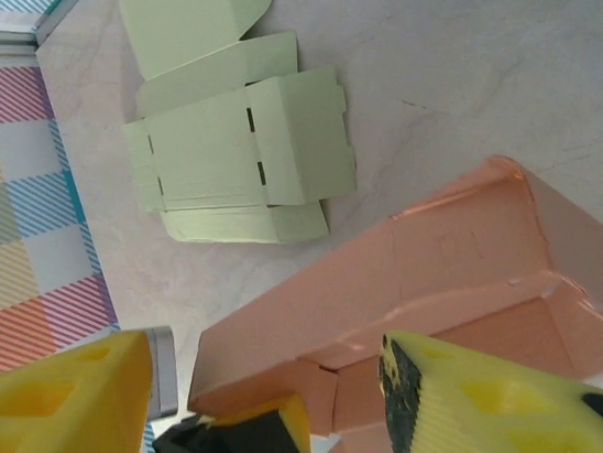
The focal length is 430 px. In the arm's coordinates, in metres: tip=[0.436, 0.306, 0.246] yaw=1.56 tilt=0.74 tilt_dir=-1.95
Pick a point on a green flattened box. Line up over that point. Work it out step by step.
Green flattened box: at (229, 143)
Spot straight below the gripper: (401, 257)
Offset right in the picture: about -0.213 m
Offset up in the picture: about 0.014 m
Picture right, in the arm's axes = (cos(yaw), sin(yaw)) = (cos(1.56), sin(1.56)) = (0.011, 1.000)
Picture up, in the arm's axes = (-sin(yaw), cos(yaw)) = (-1.000, 0.011)
Move = offset right * picture right + offset up * picture up = -0.213 * (0.011, 1.000) + 0.014 * (-1.000, 0.011) = (-0.016, -0.213) m
Target = tip + move = (0.436, 0.306) + (-0.016, -0.213) = (0.420, 0.093) m
Length of the move = sqrt((-0.016)^2 + (-0.213)^2) = 0.214 m
Lined up already (within 0.02 m)? 0.214 >= 0.02, so no
